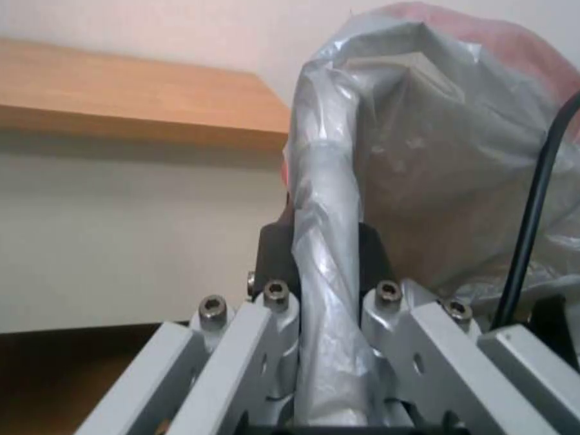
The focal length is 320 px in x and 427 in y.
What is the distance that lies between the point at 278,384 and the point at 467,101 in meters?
0.118

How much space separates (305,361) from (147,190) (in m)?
0.215

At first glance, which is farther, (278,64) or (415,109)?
(278,64)

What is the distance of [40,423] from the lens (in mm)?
444

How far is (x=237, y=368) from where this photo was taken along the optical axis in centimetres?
7.2

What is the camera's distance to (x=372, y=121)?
140 mm

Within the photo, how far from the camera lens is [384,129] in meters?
0.145

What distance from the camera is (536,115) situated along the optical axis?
14.1 centimetres

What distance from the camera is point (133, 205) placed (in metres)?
0.267

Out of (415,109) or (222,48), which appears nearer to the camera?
(415,109)

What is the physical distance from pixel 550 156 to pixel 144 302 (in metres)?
0.311

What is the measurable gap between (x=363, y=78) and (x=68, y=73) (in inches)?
13.44

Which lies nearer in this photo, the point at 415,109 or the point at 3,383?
the point at 415,109

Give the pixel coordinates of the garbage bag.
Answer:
(430, 152)

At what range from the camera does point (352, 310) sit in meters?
0.100

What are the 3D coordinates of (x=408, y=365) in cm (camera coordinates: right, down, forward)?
(3.3, 3.1, 8.8)

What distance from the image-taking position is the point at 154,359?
0.076 m

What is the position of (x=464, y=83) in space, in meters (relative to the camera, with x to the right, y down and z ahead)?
(0.075, -0.043, 0.134)
